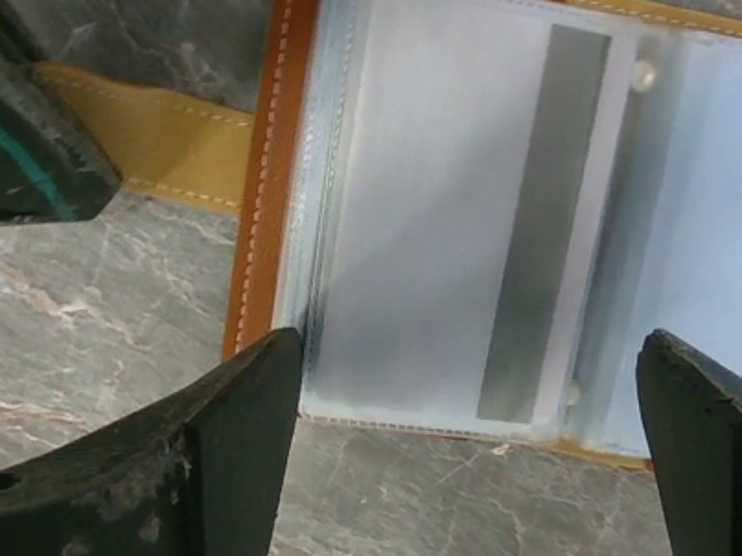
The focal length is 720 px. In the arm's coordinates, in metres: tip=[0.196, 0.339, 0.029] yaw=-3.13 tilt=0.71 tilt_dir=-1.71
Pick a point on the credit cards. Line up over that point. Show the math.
Credit cards: pixel (536, 223)
Spot straight below the gripper: (462, 336)
Offset right in the image ≈ 0.015 m
Offset up in the image ≈ 0.024 m
Image right, in the arm's axes = (cos(yaw), sin(yaw)) = (cos(-3.13), sin(-3.13)) = (-1.000, -0.012)
Image up, in the arm's axes = (-sin(yaw), cos(yaw)) = (0.012, -1.000)
Move = offset right · image right + offset up · image up = 0.015 · (-1.000, -0.012) + 0.024 · (0.012, -1.000) = (-0.015, -0.024) m
Target = tip + move = (0.196, 0.339) + (-0.015, -0.024) = (0.181, 0.315) m
Distance to move = √((-0.015)² + (-0.024)²) = 0.028 m
Lined up to begin with (within 0.02 m)? 0.028 ≥ 0.02, so no
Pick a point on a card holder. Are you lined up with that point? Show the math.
Card holder: pixel (269, 168)
Spot straight below the gripper: (462, 336)
Offset right in the image ≈ -0.040 m
Offset up in the image ≈ 0.036 m
Image right, in the arm's axes = (cos(yaw), sin(yaw)) = (cos(-3.13), sin(-3.13)) = (-1.000, -0.012)
Image up, in the arm's axes = (-sin(yaw), cos(yaw)) = (0.012, -1.000)
Move = offset right · image right + offset up · image up = -0.040 · (-1.000, -0.012) + 0.036 · (0.012, -1.000) = (0.040, -0.036) m
Target = tip + move = (0.196, 0.339) + (0.040, -0.036) = (0.236, 0.303) m
Distance to move = √(0.040² + (-0.036)²) = 0.054 m
Lined up (within 0.02 m)? 0.054 ≥ 0.02, so no
